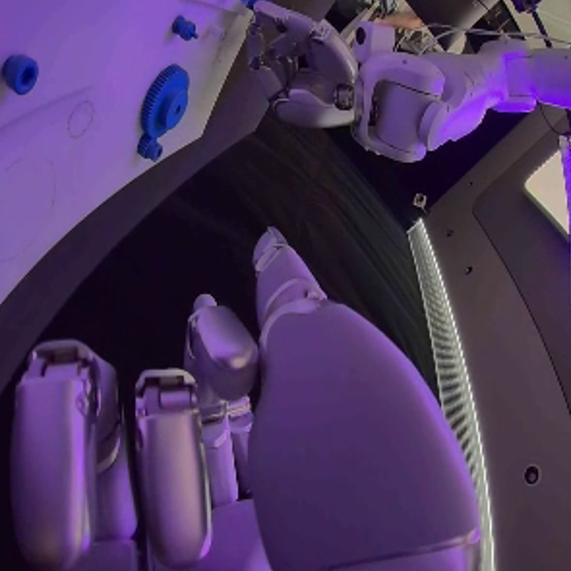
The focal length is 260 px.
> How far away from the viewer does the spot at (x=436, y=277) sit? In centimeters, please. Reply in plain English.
The spot at (x=436, y=277) has a depth from the camera of 202.5 centimeters.
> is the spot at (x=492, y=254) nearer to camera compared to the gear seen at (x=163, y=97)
no
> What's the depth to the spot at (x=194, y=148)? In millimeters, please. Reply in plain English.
The spot at (x=194, y=148) has a depth from the camera of 434 millimeters.
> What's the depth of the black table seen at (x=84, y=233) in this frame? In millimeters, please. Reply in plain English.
In this image, the depth of the black table seen at (x=84, y=233) is roughly 241 millimeters.
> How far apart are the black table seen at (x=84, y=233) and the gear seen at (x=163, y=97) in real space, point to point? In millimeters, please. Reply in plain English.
In the real scene, the black table seen at (x=84, y=233) and the gear seen at (x=163, y=97) are separated by 146 millimeters, point to point.
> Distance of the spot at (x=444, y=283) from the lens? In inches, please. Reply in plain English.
The depth of the spot at (x=444, y=283) is 75.1 inches.
